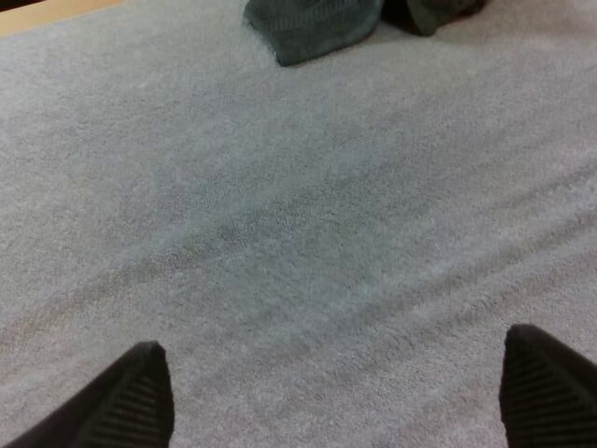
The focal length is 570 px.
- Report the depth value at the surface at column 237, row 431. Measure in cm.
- roughly 32.0 cm
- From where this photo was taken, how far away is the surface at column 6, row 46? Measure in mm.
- roughly 589 mm
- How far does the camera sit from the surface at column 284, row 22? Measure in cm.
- roughly 58.7 cm
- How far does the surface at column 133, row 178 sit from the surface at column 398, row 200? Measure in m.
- roughly 0.211 m
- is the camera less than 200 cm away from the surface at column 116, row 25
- yep
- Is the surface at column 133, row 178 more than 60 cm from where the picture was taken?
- nope
